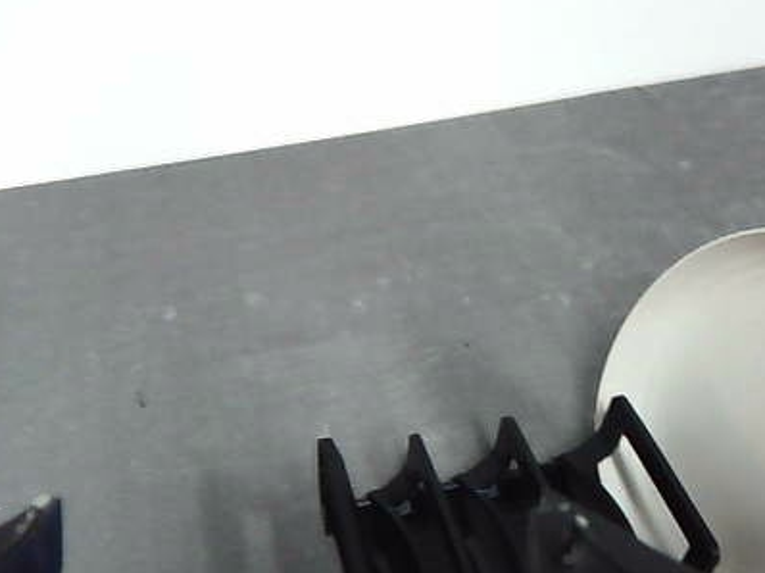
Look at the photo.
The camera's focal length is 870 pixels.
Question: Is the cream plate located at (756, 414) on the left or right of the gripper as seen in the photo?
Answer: right

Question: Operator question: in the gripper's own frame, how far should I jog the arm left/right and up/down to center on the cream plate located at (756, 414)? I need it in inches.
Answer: 9.6 to the right, then 4.9 down

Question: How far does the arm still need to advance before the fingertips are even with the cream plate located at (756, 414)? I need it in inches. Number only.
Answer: 12.2

